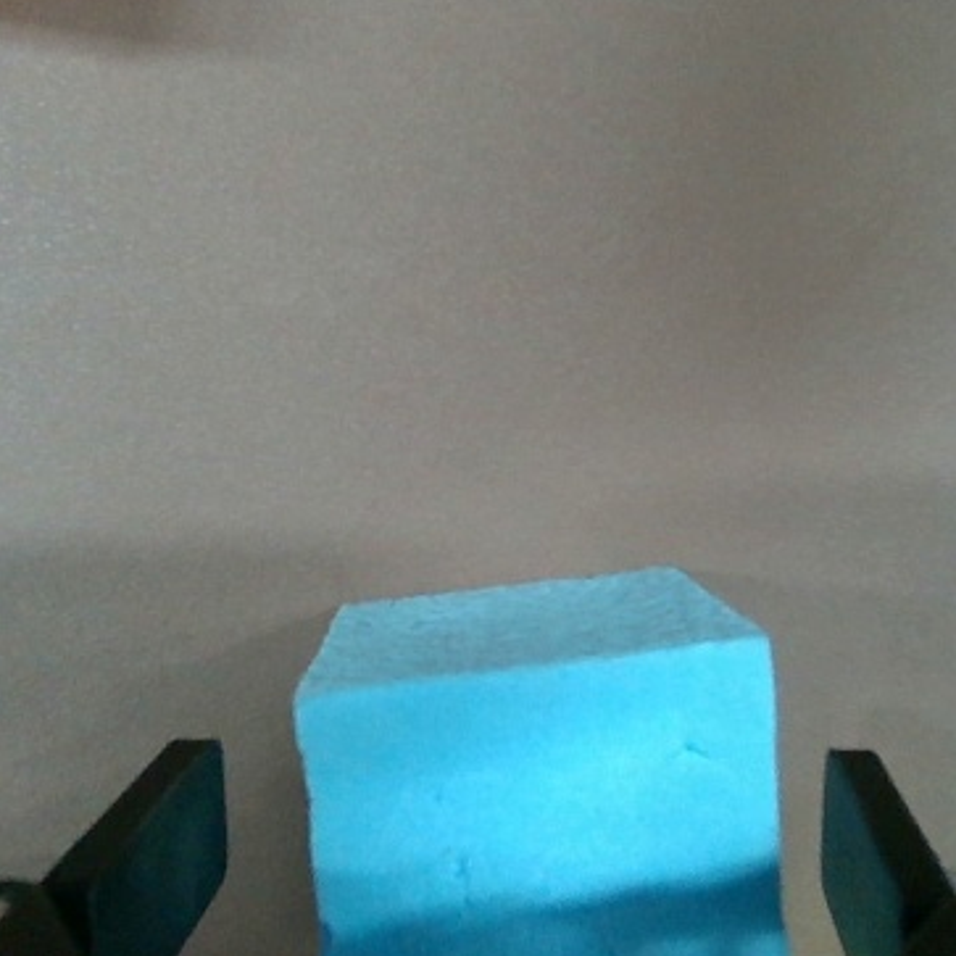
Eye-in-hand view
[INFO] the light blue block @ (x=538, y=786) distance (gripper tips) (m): 0.050
